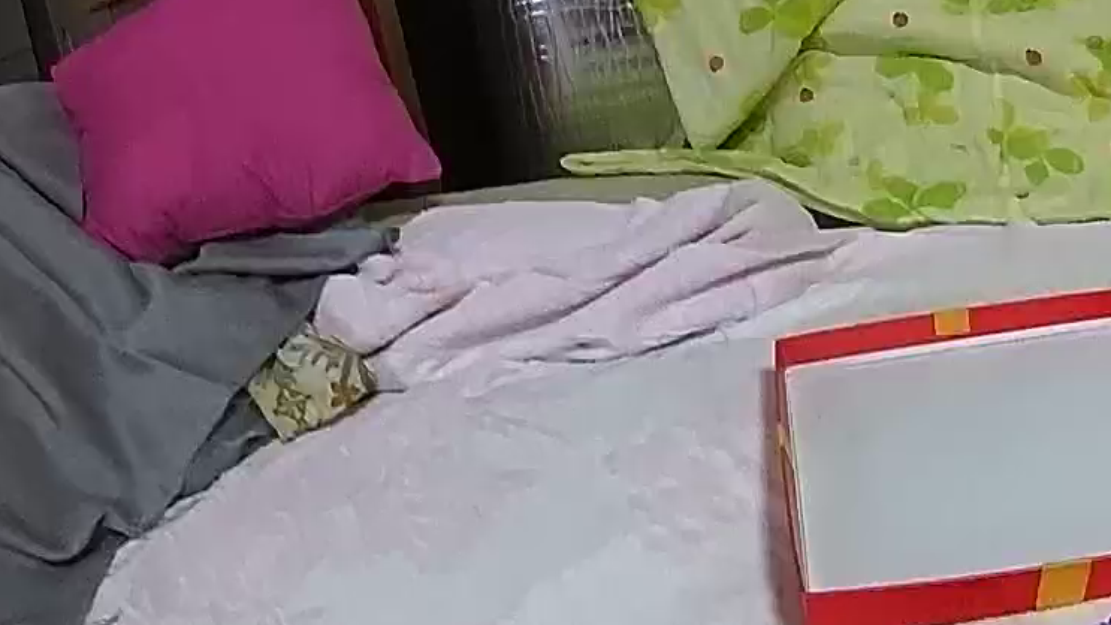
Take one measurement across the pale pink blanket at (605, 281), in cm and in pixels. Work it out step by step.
Actual span: about 47.4 cm
Opposite edges: (319, 305), (824, 264)
Span in the image = sqrt((824 - 319)^2 + (305 - 264)^2) = 507 px
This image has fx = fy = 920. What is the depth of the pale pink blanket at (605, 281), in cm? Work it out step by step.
Depth = focal length * actual span / span in the image = 920 * 47.4 / 507 = 86.0 cm
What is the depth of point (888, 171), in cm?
95.1
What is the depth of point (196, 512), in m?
0.651
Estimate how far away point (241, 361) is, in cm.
73.7
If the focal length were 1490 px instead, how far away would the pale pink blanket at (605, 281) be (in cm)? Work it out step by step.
Depth = focal length * actual span / span in the image = 1490 * 47.4 / 507 = 139.3 cm
